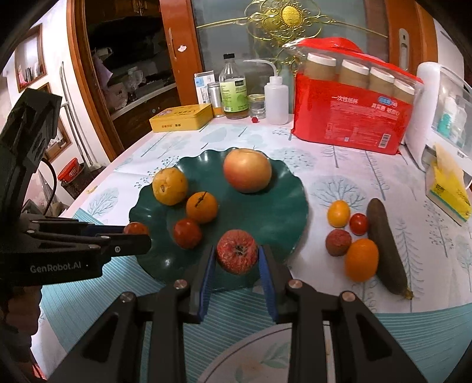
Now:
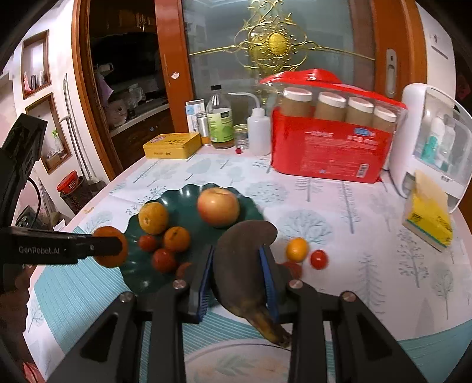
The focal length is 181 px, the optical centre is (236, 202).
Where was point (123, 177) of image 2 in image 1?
[129, 152]
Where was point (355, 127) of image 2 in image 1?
[379, 95]
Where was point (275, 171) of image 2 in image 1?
[296, 138]
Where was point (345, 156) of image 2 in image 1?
[368, 124]
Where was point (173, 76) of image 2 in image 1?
[179, 49]
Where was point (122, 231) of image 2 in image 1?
[132, 205]
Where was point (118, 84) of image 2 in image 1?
[117, 69]
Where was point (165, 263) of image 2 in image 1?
[189, 236]
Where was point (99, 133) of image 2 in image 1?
[100, 116]
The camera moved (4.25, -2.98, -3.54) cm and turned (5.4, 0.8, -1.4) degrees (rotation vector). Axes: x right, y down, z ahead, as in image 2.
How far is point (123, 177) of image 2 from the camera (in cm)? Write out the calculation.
Match in image 1: (129, 152)
Lens distortion: too large to triangulate
Depth ≈ 48.5 cm
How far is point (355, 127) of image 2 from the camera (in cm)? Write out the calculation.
Match in image 1: (379, 95)
Lens distortion: too large to triangulate
Depth ≈ 27.3 cm
